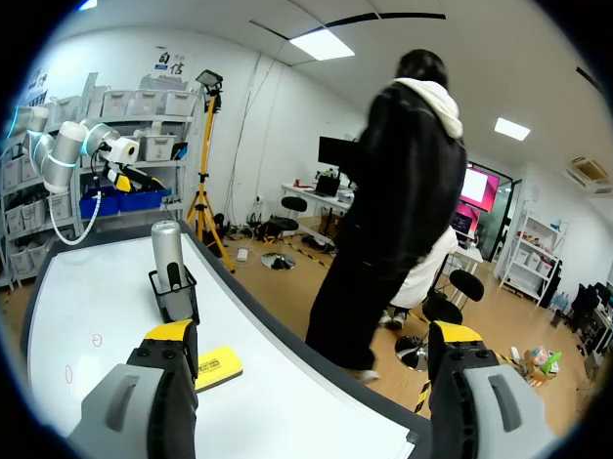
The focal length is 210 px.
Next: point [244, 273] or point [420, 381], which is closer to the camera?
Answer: point [420, 381]
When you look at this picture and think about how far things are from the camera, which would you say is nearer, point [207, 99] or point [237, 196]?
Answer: point [207, 99]
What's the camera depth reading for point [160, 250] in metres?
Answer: 0.3 meters
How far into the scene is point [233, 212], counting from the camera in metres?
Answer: 2.8 meters
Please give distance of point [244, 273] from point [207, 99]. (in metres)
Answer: 2.0 meters
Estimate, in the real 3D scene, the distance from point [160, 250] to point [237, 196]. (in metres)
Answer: 2.7 meters
